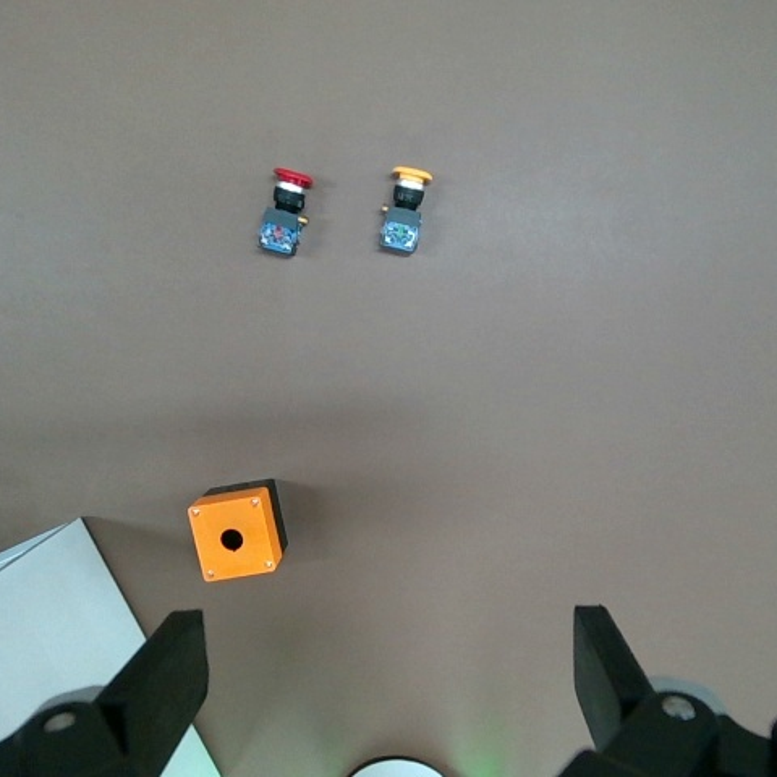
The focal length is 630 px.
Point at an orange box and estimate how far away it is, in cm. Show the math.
Location: (235, 522)
Edges: (195, 539), (282, 522)
Size in pixels = sqrt((282 - 195)**2 + (539 - 522)**2) = 89 px
Physical size ~ 8.4 cm
Distance = focal length * physical size / size in pixels = 630 * 8.4 / 89 = 59.5 cm
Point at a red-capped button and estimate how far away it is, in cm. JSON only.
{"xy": [288, 177], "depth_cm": 59.0}
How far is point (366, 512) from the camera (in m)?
0.669
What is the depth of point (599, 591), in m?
0.689
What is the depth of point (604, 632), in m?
0.133
